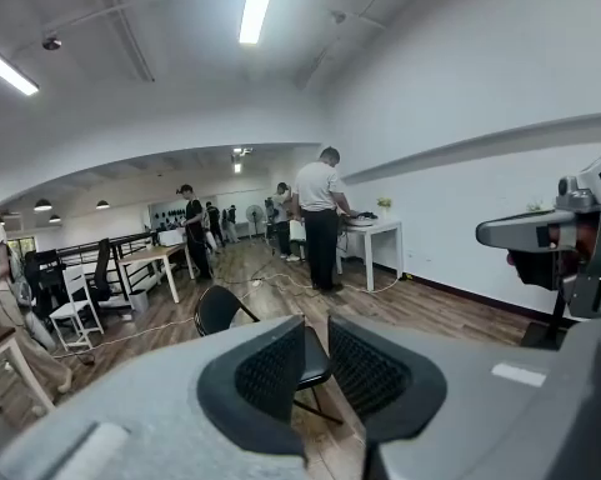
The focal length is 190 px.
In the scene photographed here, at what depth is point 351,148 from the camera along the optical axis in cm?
259.1

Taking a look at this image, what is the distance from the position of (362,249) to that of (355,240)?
215 mm

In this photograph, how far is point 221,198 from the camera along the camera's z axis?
6341mm

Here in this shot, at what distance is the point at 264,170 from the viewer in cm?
654.2

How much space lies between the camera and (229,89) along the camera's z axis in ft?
7.831

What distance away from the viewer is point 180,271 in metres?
4.048

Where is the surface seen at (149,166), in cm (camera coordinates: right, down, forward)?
(-546.8, -248.6, 551.9)

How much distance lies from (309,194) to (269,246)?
4067 mm

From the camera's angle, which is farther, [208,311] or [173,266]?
[173,266]

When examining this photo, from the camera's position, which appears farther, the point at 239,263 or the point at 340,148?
the point at 239,263

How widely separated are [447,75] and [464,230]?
1491 millimetres

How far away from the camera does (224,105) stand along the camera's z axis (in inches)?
95.17

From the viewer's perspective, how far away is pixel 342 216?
92.54 inches

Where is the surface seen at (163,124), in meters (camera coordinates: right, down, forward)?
(-2.076, -1.655, 2.176)

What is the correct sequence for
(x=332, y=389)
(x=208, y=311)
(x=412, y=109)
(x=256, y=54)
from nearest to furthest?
(x=208, y=311) < (x=332, y=389) < (x=412, y=109) < (x=256, y=54)

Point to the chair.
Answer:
(221, 309)

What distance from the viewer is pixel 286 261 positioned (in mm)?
3995

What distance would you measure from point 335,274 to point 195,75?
3888mm
